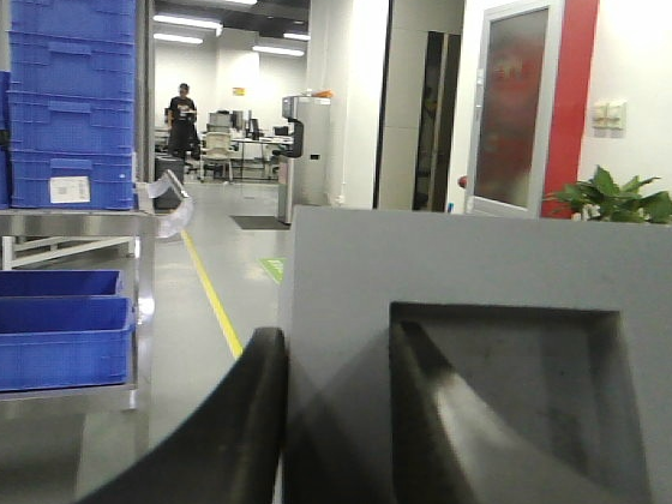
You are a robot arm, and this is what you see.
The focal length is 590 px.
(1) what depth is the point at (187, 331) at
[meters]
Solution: Somewhere near 3.029 meters.
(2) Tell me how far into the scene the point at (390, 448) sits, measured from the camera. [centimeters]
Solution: Roughly 11.5 centimeters from the viewpoint.
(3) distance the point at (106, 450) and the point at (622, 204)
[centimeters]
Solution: ~212.9 centimeters
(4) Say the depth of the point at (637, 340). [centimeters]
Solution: Maybe 13.5 centimeters.
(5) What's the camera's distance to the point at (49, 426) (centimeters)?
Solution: Close to 211.9 centimeters.
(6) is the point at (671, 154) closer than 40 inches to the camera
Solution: No.
